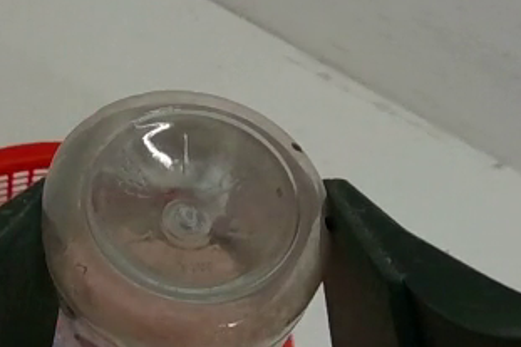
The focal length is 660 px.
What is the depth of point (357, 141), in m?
0.70
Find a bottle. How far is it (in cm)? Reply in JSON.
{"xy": [186, 237], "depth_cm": 12.9}
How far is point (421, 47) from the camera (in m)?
0.66
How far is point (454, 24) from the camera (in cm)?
62.2
